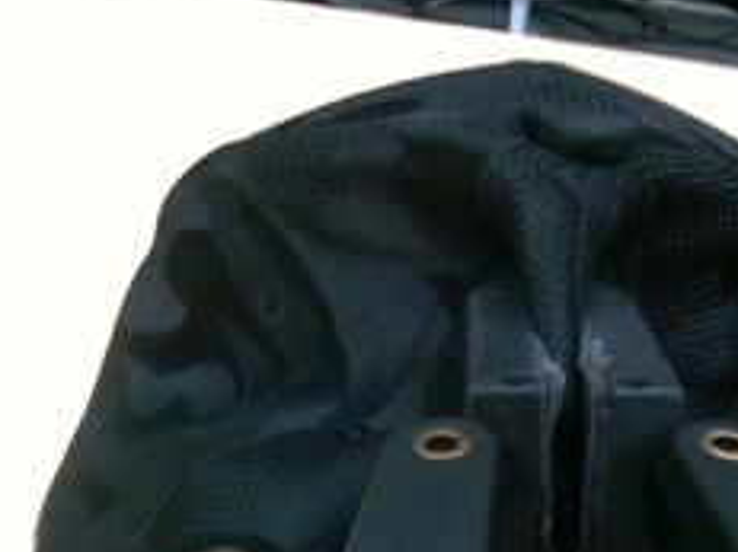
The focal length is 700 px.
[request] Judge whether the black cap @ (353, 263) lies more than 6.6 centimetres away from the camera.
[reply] yes
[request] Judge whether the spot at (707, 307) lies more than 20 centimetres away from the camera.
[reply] no
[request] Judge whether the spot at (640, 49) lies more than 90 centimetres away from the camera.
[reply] yes
